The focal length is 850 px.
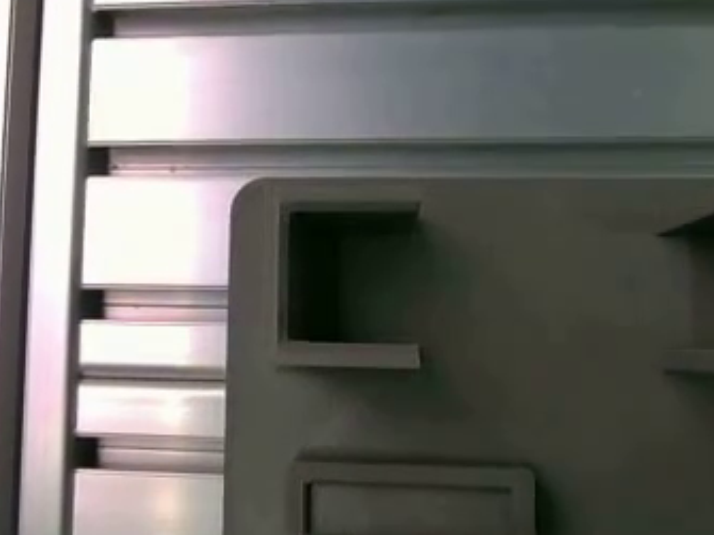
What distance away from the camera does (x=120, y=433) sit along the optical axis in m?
0.218

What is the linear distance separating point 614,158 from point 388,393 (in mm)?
86

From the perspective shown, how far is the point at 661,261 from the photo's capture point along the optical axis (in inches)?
8.76

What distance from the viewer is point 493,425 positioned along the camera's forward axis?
21.9 cm

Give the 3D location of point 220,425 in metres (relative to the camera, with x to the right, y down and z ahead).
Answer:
(-0.036, 0.042, 0.223)

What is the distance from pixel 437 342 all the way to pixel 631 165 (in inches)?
2.74

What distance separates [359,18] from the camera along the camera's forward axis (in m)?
0.228

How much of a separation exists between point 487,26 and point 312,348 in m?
0.098

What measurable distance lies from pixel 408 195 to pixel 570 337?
5.5 centimetres

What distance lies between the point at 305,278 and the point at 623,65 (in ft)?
0.331

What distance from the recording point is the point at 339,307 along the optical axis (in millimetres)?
217

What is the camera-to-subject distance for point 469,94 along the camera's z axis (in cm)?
22.3

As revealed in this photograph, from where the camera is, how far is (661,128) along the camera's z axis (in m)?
0.227

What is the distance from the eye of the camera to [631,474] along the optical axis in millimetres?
221

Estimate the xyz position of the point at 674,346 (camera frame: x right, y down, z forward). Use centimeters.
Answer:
(8.0, 2.0, 22.2)

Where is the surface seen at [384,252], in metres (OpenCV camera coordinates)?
(0.007, -0.004, 0.218)

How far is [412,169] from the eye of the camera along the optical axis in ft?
0.739

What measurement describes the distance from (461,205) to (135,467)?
0.357ft
